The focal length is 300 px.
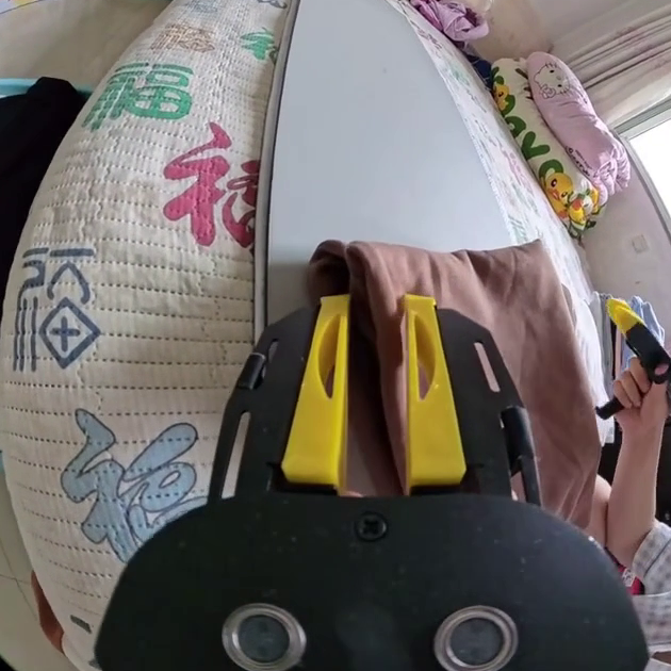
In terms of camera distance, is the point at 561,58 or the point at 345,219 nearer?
the point at 345,219

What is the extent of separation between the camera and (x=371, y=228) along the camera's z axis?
27.1cm

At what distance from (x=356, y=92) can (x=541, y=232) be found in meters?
0.730

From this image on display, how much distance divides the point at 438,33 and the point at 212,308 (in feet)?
6.066

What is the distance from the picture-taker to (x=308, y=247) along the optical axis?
0.731ft

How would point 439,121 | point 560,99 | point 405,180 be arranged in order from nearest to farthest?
point 405,180 < point 439,121 < point 560,99

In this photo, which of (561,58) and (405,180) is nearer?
(405,180)

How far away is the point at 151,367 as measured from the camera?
0.158 meters

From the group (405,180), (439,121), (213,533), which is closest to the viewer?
(213,533)

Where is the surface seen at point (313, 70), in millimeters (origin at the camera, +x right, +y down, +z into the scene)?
(-41, -331, 285)

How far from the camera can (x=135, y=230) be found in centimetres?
16.4

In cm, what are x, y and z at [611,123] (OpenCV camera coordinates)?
(173.7, -130.3, 101.7)

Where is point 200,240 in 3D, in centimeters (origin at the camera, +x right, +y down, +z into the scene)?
(-9.4, -6.2, 18.9)

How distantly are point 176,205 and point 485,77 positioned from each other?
6.510ft

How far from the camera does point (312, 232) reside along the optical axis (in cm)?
22.8

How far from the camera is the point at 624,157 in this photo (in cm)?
80.9

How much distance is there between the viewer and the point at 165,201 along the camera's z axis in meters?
0.178

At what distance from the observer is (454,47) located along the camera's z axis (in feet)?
3.533

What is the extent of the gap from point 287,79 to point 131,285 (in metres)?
0.279

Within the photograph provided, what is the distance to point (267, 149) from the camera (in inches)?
9.20

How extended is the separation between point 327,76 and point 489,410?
0.427 meters

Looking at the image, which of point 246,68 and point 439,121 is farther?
point 439,121

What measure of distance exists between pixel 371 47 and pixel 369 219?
47.9 centimetres
